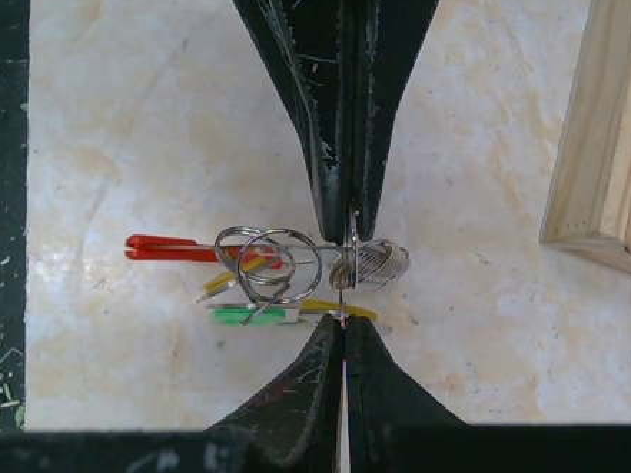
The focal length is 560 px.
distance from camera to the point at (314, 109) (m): 0.119
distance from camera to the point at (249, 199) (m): 0.287
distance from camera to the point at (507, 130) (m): 0.323
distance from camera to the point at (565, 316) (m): 0.317
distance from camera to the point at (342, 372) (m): 0.110
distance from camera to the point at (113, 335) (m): 0.267
